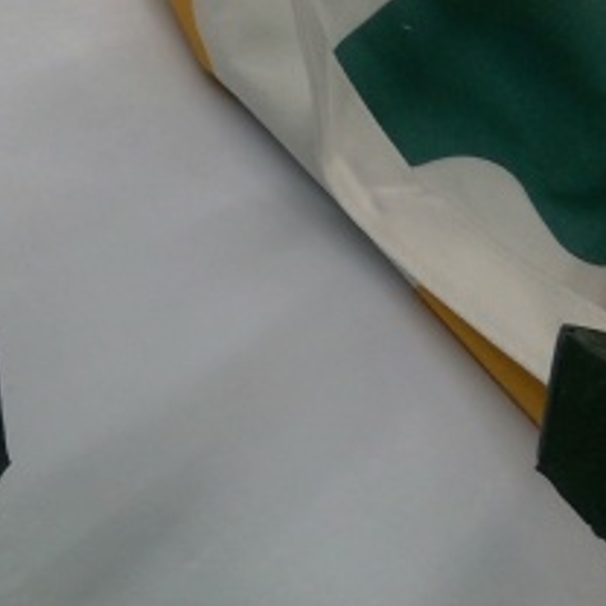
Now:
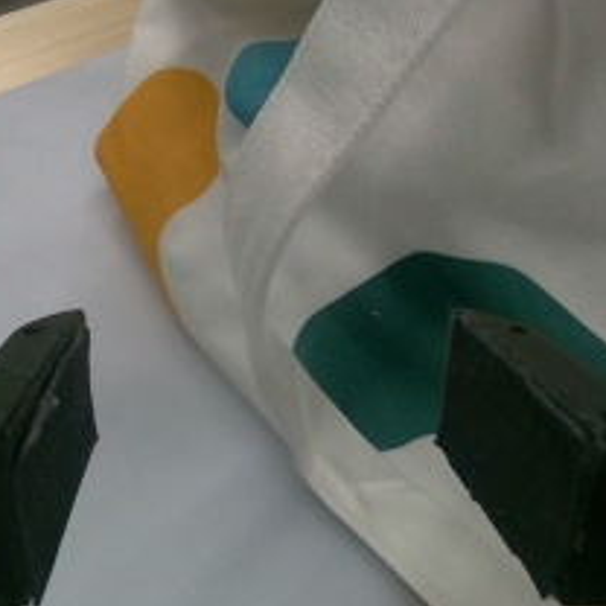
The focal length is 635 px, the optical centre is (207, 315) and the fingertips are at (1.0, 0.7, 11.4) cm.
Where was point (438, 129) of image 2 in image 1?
out of view
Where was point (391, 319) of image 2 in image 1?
[426, 32]
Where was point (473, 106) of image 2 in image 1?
out of view
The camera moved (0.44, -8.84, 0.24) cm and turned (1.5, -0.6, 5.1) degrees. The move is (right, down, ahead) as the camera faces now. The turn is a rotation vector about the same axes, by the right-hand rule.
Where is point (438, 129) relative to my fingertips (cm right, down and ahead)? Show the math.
In image 1: out of view, so can't triangulate
Depth ≈ 15.4 cm
Right of the camera = (x − centre x) × depth / focal length = (438 − 207) × 15.4 / 635 = 5.6 cm
Down from the camera = (y − centre y) × depth / focal length = (129 − 315) × 15.4 / 635 = -4.5 cm
Offset = (right, down, depth) − fingertips = (5.6, -4.5, 15.4) − (1.0, 0.7, 11.4) = (4.6, -5.2, 4.0) cm
Between the fingers? no
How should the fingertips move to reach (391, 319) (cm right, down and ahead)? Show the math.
In image 1: (426, 32)
Lens distortion: small
With the camera's turn undone = (426, 32) rotated by (-1.5, 0.6, -5.1) degrees = (406, 32)
Parallax in y = 32 − 319 = -287 px
Pixels from centre = 32 − 315 = -283 px
Depth = (focal length × move down − pixels from centre × move ahead) / parallax = (635 × (-8.84) − (-283) × 0.24) / (-287) = (-5613.4 − (-67.92)) / (-287) = -5545.48 / (-287) = 19.3 cm
Right of the camera = (x − centre x) × depth / focal length = (391 − 207) × 19.3 / 635 = 5.6 cm
Down from the camera = (y − centre y) × depth / focal length = (319 − 315) × 19.3 / 635 = 0.1 cm
Offset = (right, down, depth) − fingertips = (5.6, 0.1, 19.3) − (1.0, 0.7, 11.4) = (4.6, -0.6, 7.9) cm
Between the fingers? no
